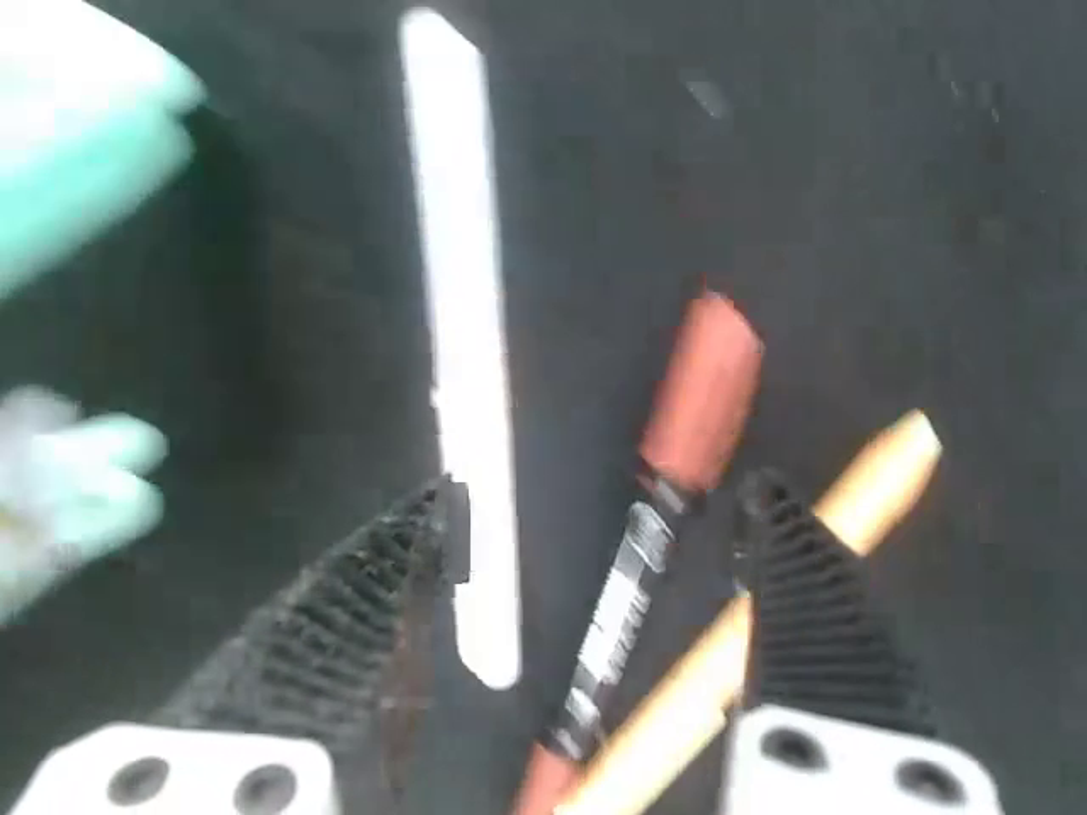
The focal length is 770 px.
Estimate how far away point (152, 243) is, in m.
0.174
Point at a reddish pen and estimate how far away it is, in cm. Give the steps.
Pixel: (697, 391)
Edge pixels: (571, 779), (735, 310)
Span in the image = sqrt((735 - 571)**2 + (779 - 310)**2) = 497 px
True span ~ 12.6 cm
Depth = focal length * true span / span in the image = 770 * 12.6 / 497 = 19.5 cm
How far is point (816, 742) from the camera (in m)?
0.076
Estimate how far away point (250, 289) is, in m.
0.177
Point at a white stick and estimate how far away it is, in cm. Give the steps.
Pixel: (462, 340)
Edge pixels: (431, 351), (506, 345)
Span in the image = sqrt((506 - 431)**2 + (351 - 345)**2) = 75 px
True span ~ 1.8 cm
Depth = focal length * true span / span in the image = 770 * 1.8 / 75 = 18.5 cm
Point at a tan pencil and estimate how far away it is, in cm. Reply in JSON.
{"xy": [867, 484], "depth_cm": 19.3}
